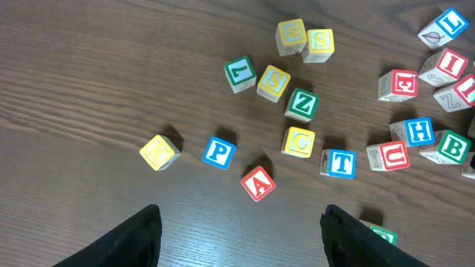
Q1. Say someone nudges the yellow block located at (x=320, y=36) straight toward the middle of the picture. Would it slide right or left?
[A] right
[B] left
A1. B

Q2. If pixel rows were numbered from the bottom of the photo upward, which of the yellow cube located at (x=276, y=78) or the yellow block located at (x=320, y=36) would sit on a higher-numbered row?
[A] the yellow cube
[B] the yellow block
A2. B

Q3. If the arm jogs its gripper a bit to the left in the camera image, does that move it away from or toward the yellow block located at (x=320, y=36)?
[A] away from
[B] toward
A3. A

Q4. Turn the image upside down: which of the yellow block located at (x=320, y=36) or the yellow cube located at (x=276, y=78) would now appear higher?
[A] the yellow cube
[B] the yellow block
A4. A

